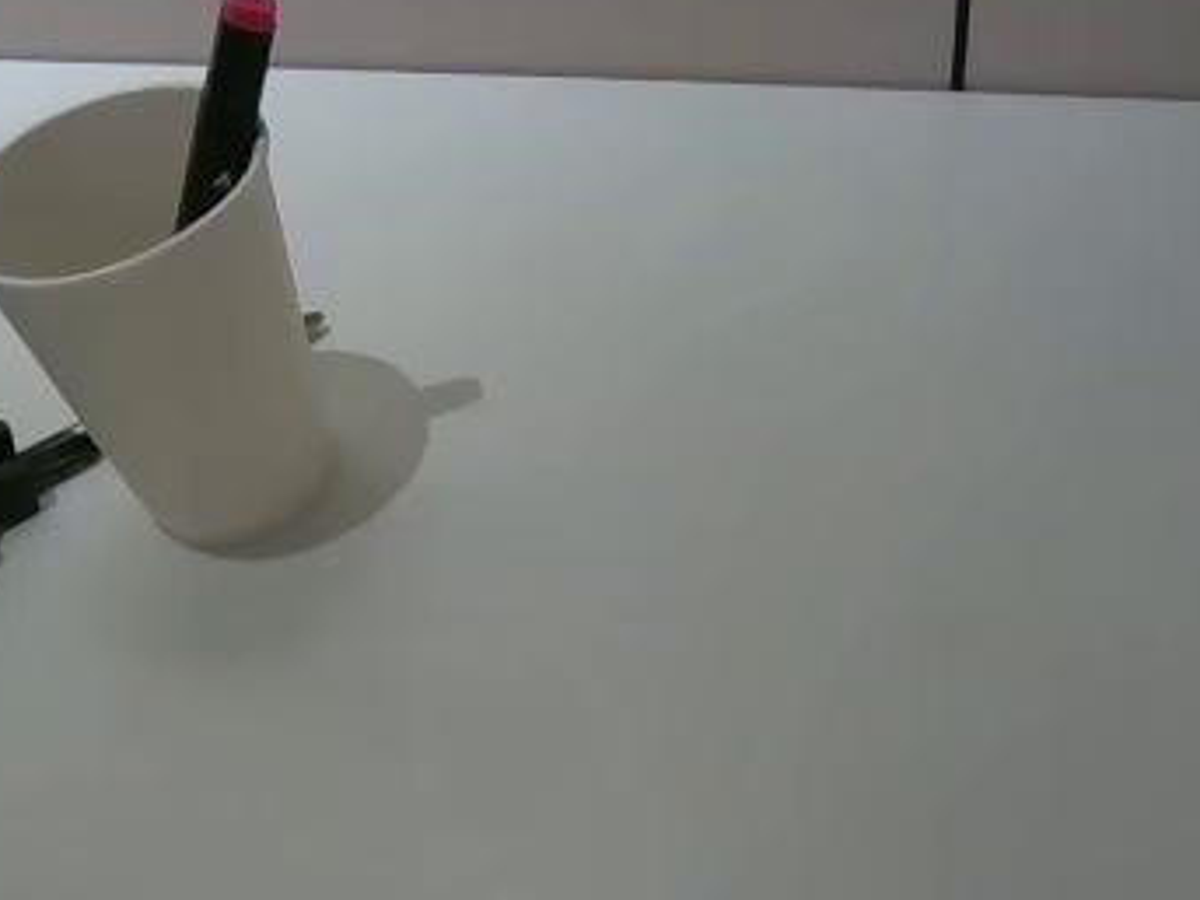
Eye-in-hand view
The red cap seen at <253, 8> — depth in metres? Leave out the unit.
=> 0.339
The pen holder seen at <166, 334> — depth in metres? Leave out the unit.
=> 0.352
The red-ended pen seen at <222, 141> — depth in metres? Leave out the unit.
=> 0.358
teleop here, will the pen holder seen at <166, 334> fit between the pads at 0.05 meters open? (Y/N)
=> N
